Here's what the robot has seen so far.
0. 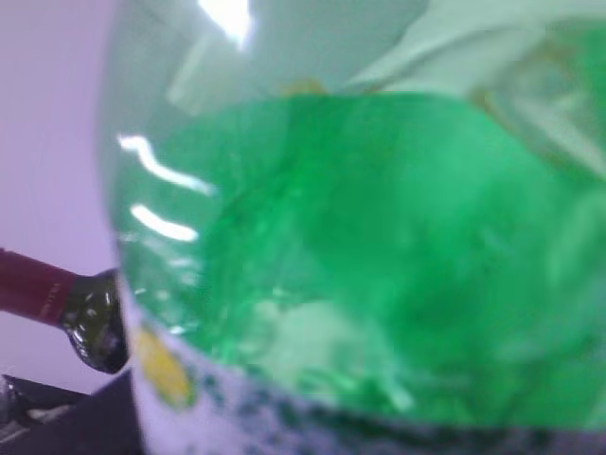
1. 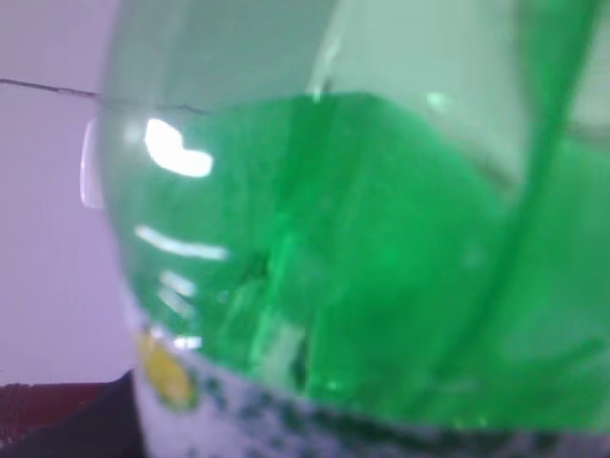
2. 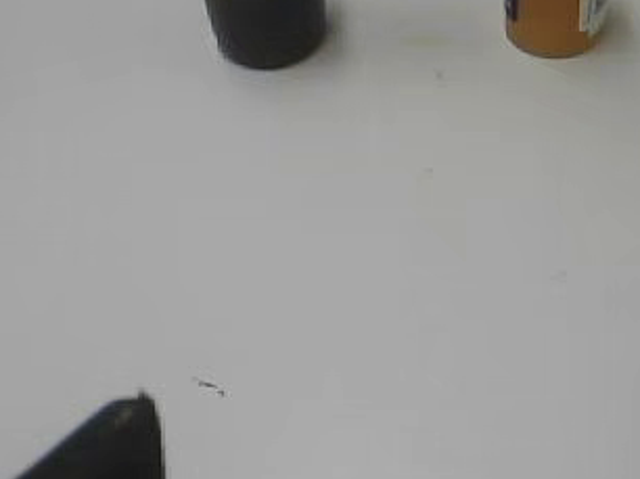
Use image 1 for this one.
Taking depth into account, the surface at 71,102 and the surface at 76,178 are 6.3cm apart.
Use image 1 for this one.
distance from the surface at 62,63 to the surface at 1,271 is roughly 18.7cm
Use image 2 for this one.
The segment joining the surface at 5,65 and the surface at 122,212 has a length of 12.9cm.
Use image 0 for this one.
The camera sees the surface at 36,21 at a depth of 35.5cm.
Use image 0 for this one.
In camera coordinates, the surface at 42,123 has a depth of 38.8cm.
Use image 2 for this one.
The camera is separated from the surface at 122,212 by 47.3cm.
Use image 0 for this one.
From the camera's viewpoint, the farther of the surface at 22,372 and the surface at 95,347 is the surface at 22,372.
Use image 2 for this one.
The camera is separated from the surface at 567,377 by 39.3cm.
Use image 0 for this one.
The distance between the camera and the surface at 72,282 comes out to 26.2cm.
